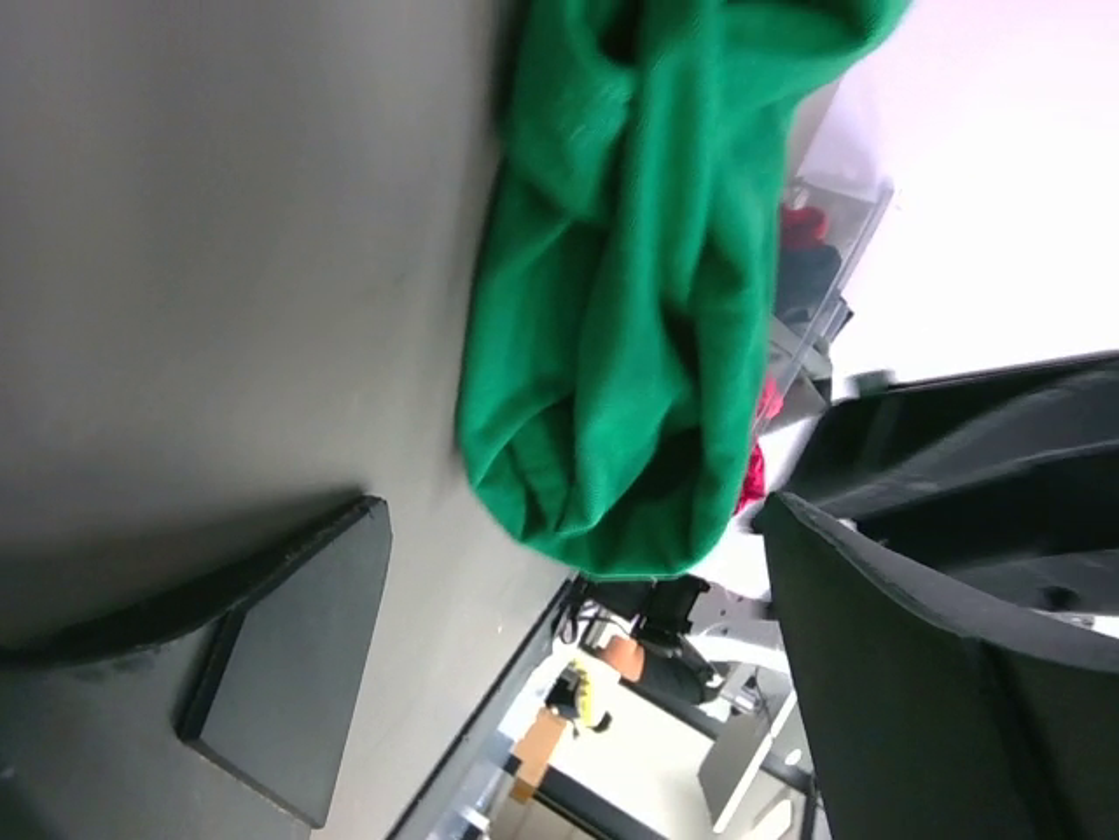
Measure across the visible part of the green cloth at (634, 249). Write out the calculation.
Actual size ≈ 6.1 cm
Opposite edges: (495, 202), (771, 296)
Size in the image = sqrt((771 - 495)^2 + (296 - 202)^2) = 292 px
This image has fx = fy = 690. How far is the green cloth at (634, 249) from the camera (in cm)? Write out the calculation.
Depth = focal length * actual size / size in the image = 690 * 6.1 / 292 = 14.4 cm
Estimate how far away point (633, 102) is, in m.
0.108
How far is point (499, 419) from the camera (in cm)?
17.0
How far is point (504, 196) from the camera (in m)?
0.130
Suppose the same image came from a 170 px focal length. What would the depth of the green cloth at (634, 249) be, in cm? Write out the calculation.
Depth = focal length * actual size / size in the image = 170 * 6.1 / 292 = 3.6 cm
